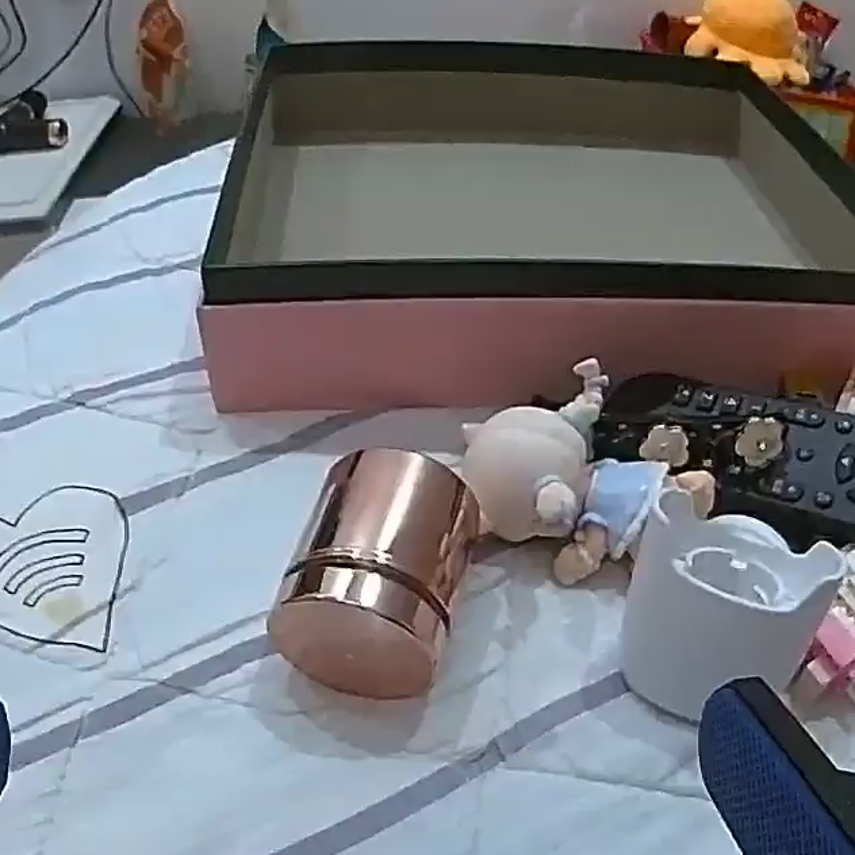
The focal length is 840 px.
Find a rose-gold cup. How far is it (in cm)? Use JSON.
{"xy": [378, 566], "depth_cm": 19.9}
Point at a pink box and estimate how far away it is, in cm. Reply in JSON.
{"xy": [437, 223], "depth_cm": 38.1}
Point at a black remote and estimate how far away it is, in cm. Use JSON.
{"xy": [806, 467], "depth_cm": 23.3}
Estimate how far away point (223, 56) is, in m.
1.199
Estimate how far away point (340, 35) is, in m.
1.170
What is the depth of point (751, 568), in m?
0.205
